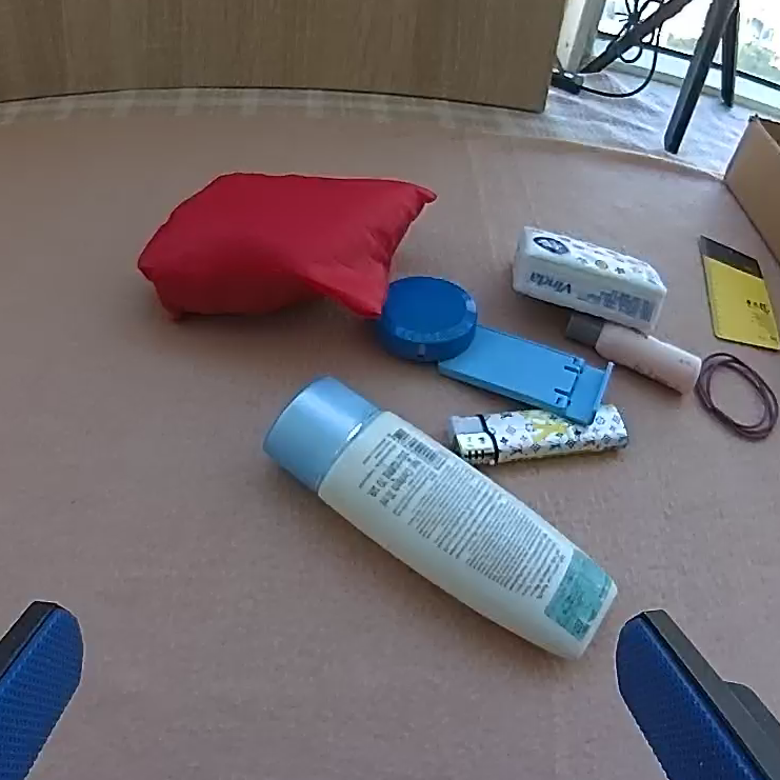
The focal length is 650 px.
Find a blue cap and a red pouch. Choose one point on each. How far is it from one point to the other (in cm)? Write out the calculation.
Blue cap: pixel (426, 318), depth ≈ 31.9 cm
Red pouch: pixel (280, 243), depth ≈ 28.9 cm
Difference in the image plane ≈ 7.6 cm
Depth difference = 31.9 − 28.9 = 3.0 cm
Total distance = √(difference in the image plane² + depth difference²) = √(7.6² + 3.0²) = 8.2 cm
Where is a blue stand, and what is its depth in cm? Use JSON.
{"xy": [491, 348], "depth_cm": 32.3}
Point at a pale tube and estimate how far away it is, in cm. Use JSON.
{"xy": [638, 354], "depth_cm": 32.4}
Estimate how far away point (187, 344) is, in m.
0.311
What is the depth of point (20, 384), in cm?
28.5
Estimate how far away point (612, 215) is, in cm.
41.4
